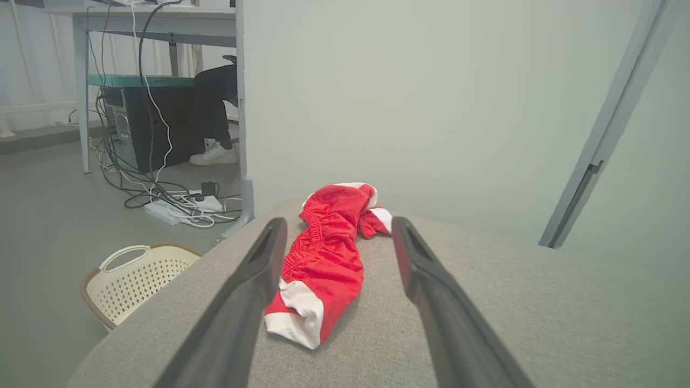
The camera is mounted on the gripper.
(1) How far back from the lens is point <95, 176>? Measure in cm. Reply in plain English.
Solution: Point <95, 176> sits about 147.7 centimeters away.
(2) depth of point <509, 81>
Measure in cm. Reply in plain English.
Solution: About 64.9 centimeters from the camera.
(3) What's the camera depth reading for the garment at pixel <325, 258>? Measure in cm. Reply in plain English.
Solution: That's 31.5 centimeters.
